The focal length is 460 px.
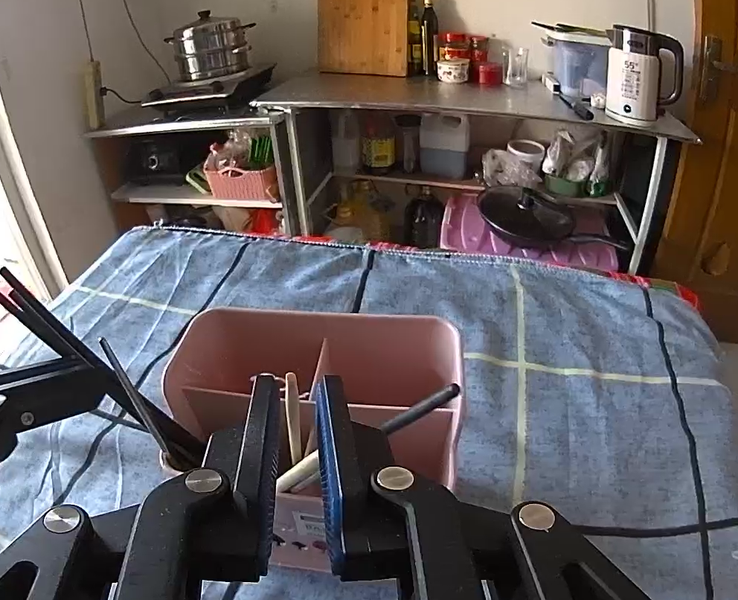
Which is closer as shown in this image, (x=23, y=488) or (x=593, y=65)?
(x=23, y=488)

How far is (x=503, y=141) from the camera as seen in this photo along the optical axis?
147.0cm

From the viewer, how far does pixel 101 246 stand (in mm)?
1457

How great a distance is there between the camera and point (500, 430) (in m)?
0.34

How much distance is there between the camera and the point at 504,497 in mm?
298

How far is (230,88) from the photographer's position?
1154 mm

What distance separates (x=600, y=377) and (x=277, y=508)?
0.31 meters

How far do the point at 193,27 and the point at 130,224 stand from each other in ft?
2.60

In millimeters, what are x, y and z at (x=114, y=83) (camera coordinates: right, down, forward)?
(-881, -774, 1307)

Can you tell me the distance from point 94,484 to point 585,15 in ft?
5.38

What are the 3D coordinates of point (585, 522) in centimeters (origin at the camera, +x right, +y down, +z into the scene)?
(16.1, 15.8, 27.4)

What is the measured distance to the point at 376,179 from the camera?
1.52 meters

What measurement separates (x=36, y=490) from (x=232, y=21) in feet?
4.50

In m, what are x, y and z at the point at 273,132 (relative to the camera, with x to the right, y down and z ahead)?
(-0.250, -0.454, 1.163)

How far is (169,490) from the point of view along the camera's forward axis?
0.238 ft

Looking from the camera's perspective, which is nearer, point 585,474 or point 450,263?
point 585,474

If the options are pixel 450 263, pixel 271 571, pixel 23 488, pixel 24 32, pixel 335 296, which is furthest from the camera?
pixel 24 32

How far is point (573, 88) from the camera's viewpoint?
3.706 ft

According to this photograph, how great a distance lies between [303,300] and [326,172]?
1100 mm

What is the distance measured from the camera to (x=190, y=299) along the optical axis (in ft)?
1.60

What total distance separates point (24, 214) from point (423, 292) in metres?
1.38

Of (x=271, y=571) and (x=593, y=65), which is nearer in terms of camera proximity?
(x=271, y=571)

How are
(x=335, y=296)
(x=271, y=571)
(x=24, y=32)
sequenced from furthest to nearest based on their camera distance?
(x=24, y=32)
(x=335, y=296)
(x=271, y=571)
